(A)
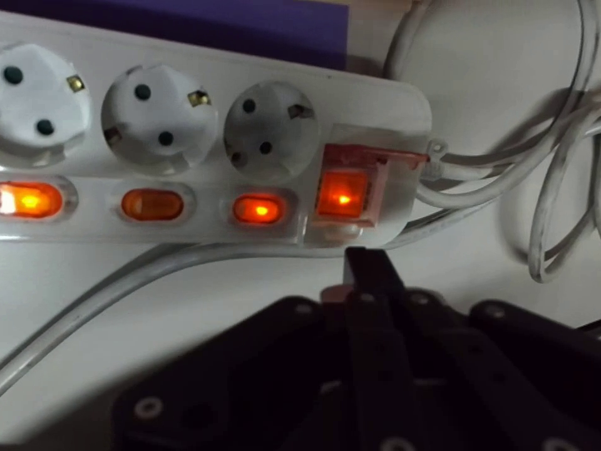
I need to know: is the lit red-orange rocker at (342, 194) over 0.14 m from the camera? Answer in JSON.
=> {"result": true}
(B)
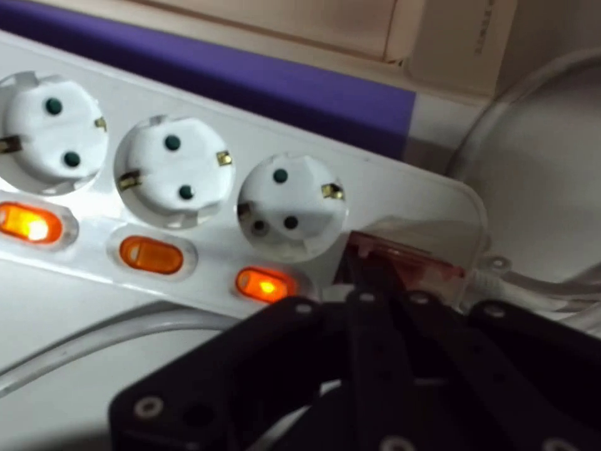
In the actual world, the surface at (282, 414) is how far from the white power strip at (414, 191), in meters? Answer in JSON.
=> {"result_m": 0.092}
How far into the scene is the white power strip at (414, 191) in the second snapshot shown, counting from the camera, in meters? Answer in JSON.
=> {"result_m": 0.168}
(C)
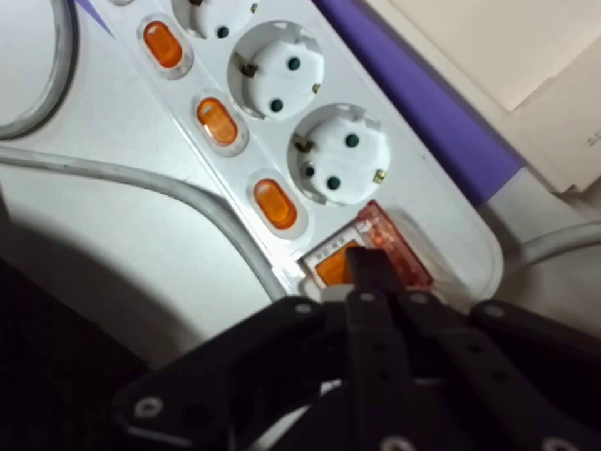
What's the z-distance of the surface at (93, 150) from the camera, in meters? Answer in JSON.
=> {"result_m": 0.242}
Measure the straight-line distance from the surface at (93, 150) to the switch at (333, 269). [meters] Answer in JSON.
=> {"result_m": 0.150}
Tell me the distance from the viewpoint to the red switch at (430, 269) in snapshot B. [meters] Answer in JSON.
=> {"result_m": 0.169}
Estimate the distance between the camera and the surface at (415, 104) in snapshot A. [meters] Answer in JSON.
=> {"result_m": 0.199}
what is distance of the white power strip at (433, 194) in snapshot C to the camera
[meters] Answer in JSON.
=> {"result_m": 0.168}
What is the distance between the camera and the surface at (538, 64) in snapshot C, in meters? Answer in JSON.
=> {"result_m": 0.195}
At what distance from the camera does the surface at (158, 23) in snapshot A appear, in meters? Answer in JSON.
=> {"result_m": 0.184}
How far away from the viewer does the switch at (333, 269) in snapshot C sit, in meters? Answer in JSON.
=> {"result_m": 0.179}
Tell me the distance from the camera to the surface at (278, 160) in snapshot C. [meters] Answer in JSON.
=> {"result_m": 0.183}
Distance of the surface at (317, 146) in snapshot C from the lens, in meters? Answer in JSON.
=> {"result_m": 0.195}
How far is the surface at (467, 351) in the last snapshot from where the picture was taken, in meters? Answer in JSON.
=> {"result_m": 0.099}
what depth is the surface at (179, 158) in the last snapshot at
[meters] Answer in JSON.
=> {"result_m": 0.232}
